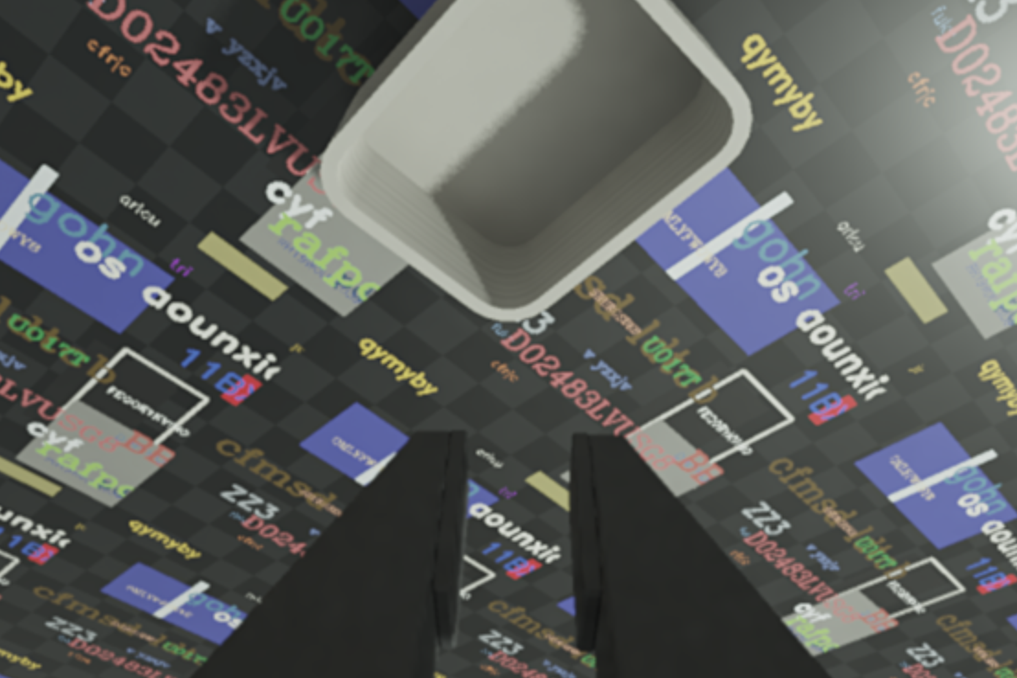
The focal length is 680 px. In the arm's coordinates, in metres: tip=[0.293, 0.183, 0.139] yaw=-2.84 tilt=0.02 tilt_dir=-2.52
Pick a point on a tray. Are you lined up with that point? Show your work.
Tray: at (535, 118)
Going straight down, the gripper lands at: (517, 124)
Offset right in the picture ≈ 0.006 m
Offset up in the picture ≈ 0.001 m
Picture right, in the arm's axes = (cos(yaw), sin(yaw)) = (cos(-2.84), sin(-2.84)) = (-0.955, -0.297)
Picture up, in the arm's axes = (-sin(yaw), cos(yaw)) = (0.297, -0.955)
Move = offset right × picture right + offset up × picture up = 0.006 × (-0.955, -0.297) + 0.001 × (0.297, -0.955) = (-0.005, -0.003) m
Target = tip + move = (0.293, 0.183) + (-0.005, -0.003) = (0.288, 0.180) m
Distance to move = √((-0.005)² + (-0.003)²) = 0.006 m
Lined up (within 0.02 m)? 0.006 < 0.02, so yes
